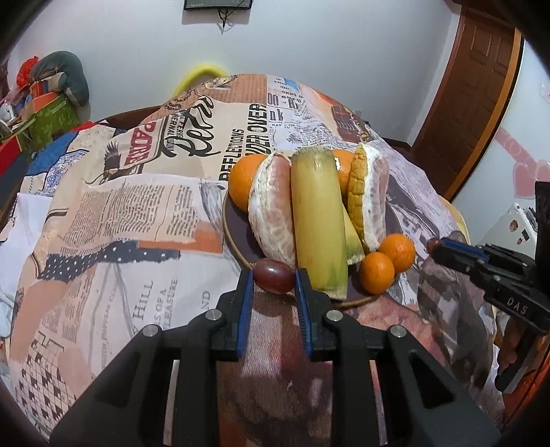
[request] Relative to the camera, is the dark red grape near <274, 280> nearer than the patterned newsprint cloth near <113, 220>? Write 1 for yes and 0 for no.
[reply] 1
[request] Relative to the camera, is pixel <264, 327> nearer than the plate near <229, 227>? Write 1 for yes and 0 for no.
[reply] 1
[request] Relative to the camera, is pixel <444, 207> nearer than pixel <371, 334>? Write 1 for yes and 0 for no.
[reply] 0
[request] Relative to the camera, is pixel <450, 146> nearer than pixel <402, 117>? Write 1 for yes and 0 for no.
[reply] 1
[request] Relative to the camera, is pixel <423, 81> nearer than pixel <173, 264>? Write 1 for yes and 0 for no.
[reply] 0
[request] What is the Euclidean distance between the plate near <229, 227> and the patterned newsprint cloth near <113, 220>?
[reply] 125 mm
